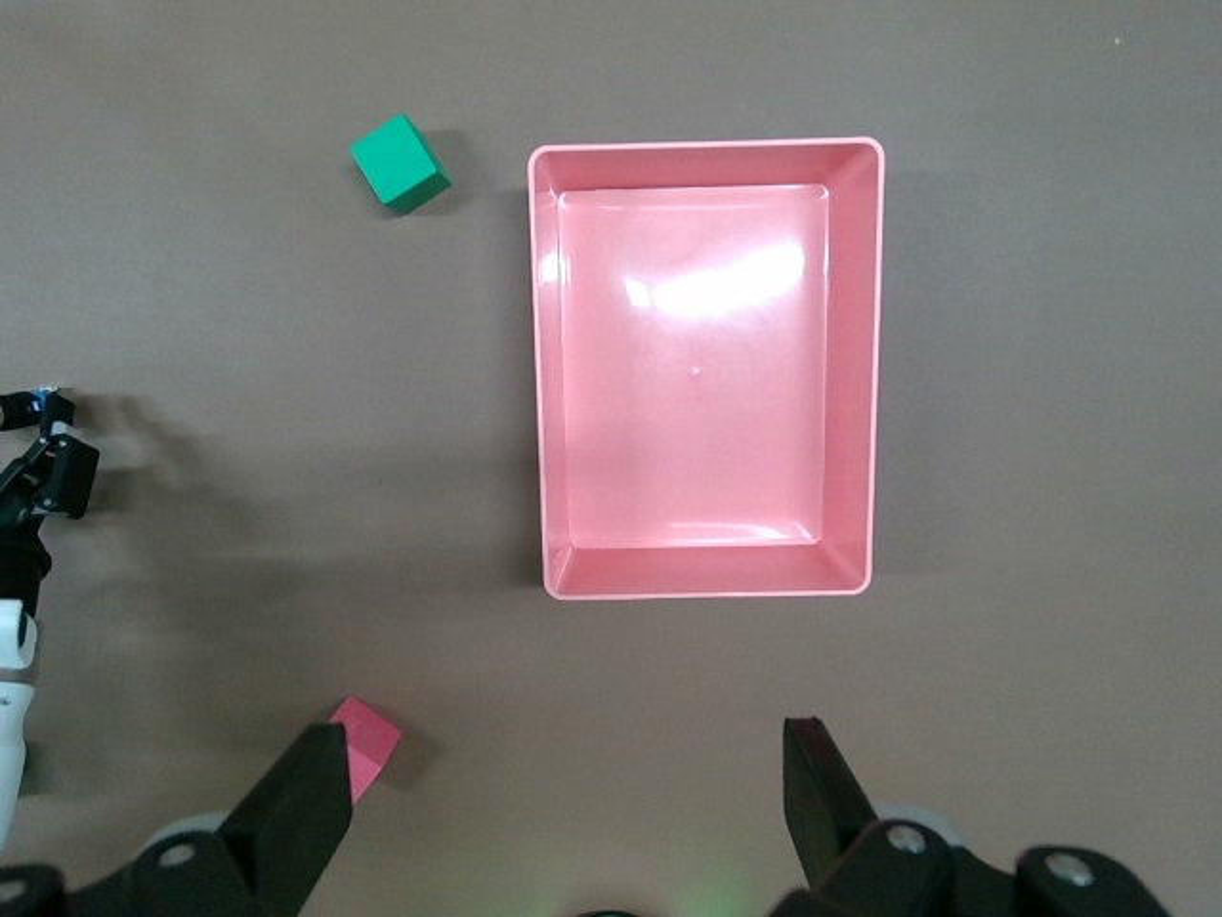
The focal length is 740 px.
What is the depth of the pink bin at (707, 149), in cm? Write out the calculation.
True size ≈ 32.5 cm
Opposite edges: (705, 143), (714, 596)
Apparent size = sqrt((714 - 705)^2 + (596 - 143)^2) = 453 px
Depth = focal length * true size / apparent size = 740 * 32.5 / 453 = 53.1 cm
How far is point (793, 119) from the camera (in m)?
0.58
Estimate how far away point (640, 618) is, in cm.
65.4
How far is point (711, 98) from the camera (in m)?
0.58
